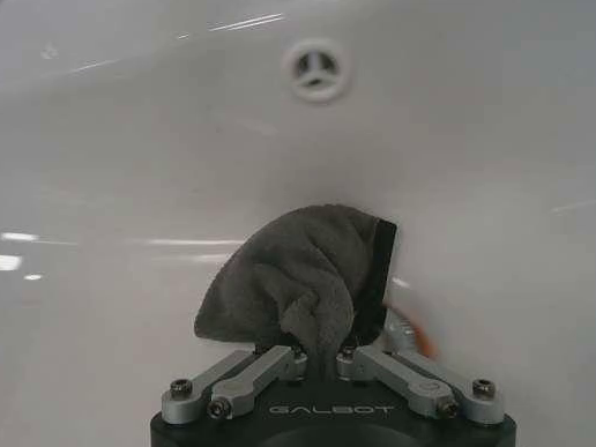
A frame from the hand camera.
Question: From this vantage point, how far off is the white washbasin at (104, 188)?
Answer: It's 238 mm away.

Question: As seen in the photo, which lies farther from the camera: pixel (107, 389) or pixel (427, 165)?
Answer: Pixel (107, 389), by depth.

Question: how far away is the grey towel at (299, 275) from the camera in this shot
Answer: Roughly 199 mm.

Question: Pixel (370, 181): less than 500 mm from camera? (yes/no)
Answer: yes

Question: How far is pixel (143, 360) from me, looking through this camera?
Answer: It's roughly 245 mm from the lens.

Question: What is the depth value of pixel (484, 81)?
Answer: Maybe 182 mm.

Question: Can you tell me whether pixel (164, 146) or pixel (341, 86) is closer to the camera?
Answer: I'd say pixel (341, 86).

